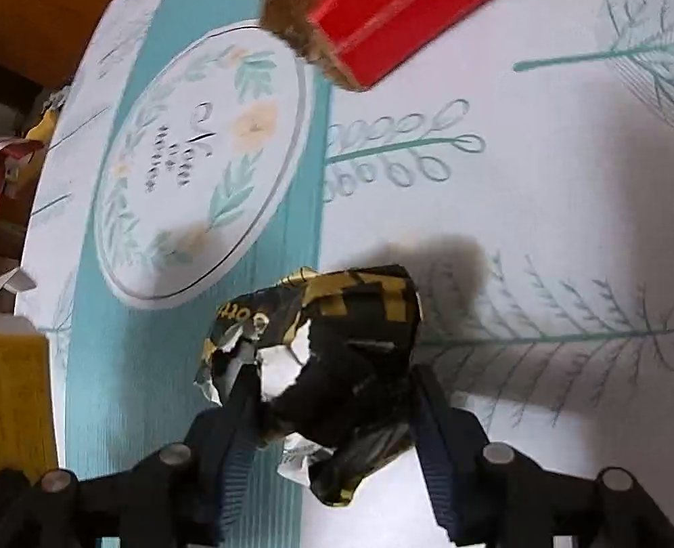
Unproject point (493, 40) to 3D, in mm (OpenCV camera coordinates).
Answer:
(69, -102, 152)

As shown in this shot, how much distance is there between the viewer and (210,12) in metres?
0.275

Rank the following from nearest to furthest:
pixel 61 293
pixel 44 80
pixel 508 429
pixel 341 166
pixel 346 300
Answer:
pixel 346 300, pixel 508 429, pixel 341 166, pixel 61 293, pixel 44 80

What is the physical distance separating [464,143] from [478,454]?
0.117 meters

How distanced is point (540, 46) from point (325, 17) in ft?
0.300

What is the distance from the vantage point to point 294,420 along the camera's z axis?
0.326ft

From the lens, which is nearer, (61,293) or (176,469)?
(176,469)

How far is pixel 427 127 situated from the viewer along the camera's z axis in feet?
0.526

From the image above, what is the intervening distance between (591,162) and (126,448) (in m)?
0.282

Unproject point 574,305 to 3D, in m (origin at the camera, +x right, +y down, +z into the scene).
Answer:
(0.078, 0.011, 0.121)

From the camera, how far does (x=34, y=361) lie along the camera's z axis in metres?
0.130

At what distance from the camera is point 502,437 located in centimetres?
12.4

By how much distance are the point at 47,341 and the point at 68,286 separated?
19.0 cm

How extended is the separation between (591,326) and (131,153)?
30.8cm

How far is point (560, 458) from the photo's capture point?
0.368ft

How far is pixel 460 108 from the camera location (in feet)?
0.506

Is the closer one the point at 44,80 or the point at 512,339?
the point at 512,339

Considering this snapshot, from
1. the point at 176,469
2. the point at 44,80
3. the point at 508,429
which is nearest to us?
the point at 176,469

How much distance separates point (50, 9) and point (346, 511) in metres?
2.671

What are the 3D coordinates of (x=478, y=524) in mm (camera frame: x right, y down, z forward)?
(26, 46, 63)

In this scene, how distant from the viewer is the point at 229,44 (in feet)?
0.805

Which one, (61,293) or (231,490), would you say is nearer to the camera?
(231,490)

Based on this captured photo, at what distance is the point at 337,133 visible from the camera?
0.182 m
